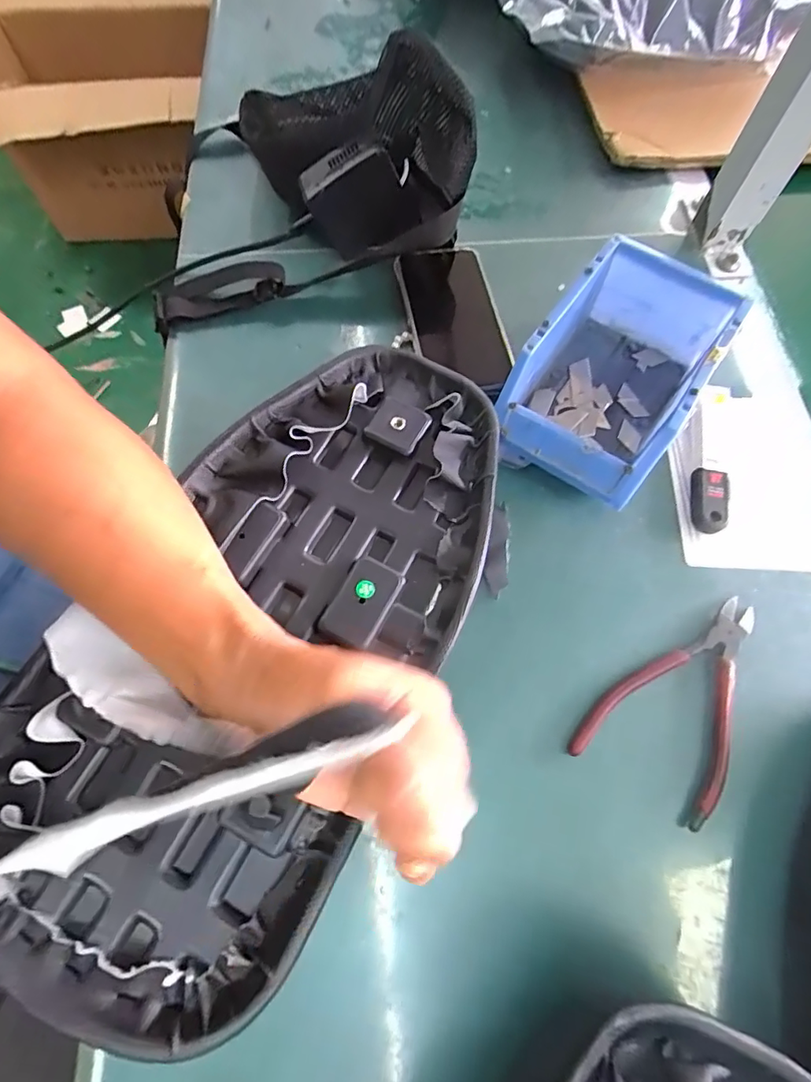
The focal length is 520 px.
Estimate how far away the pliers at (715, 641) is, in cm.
34.0
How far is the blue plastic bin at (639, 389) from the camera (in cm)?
39.4
